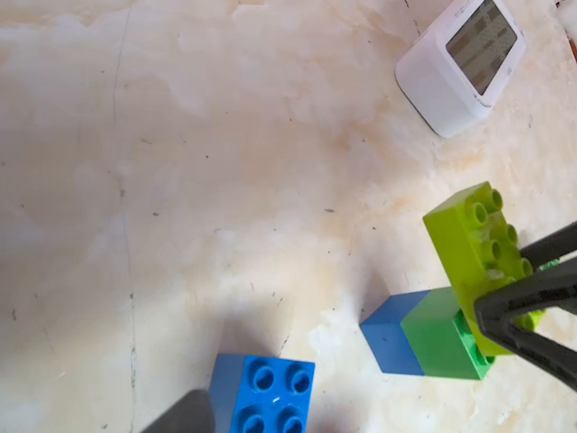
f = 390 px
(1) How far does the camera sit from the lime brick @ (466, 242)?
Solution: It's roughly 14.6 centimetres from the lens.
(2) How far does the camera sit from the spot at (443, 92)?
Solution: It's roughly 27.0 centimetres from the lens.
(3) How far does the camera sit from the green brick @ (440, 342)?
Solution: It's roughly 18.3 centimetres from the lens.
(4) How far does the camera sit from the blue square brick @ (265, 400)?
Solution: It's roughly 16.9 centimetres from the lens.
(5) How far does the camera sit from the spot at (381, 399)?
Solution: It's roughly 23.3 centimetres from the lens.
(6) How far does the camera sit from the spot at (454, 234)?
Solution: It's roughly 14.9 centimetres from the lens.
